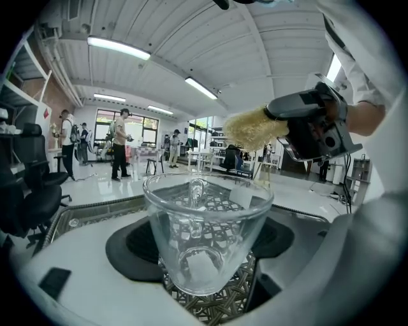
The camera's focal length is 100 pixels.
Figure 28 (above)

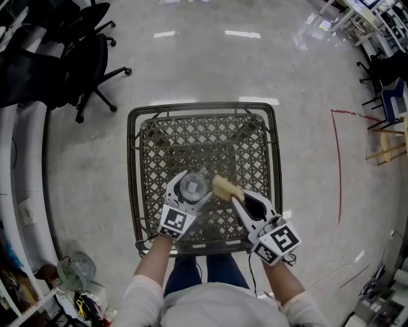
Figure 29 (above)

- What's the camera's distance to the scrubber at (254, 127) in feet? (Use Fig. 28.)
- 0.3 ft
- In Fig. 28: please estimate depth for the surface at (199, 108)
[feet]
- 13.5 ft
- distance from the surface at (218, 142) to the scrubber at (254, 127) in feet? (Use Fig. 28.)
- 12.9 ft
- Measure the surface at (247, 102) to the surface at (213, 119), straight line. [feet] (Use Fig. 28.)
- 6.7 ft
